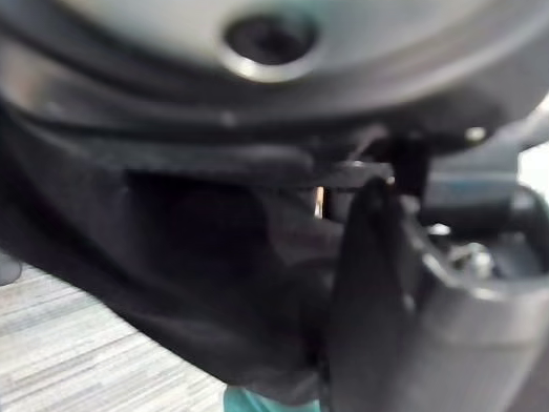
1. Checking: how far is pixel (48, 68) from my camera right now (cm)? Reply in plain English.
The camera sees pixel (48, 68) at a depth of 4.9 cm.
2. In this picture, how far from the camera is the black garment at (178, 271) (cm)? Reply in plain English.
Measured from the camera, the black garment at (178, 271) is 8.4 cm away.
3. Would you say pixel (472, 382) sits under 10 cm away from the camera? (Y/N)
Y
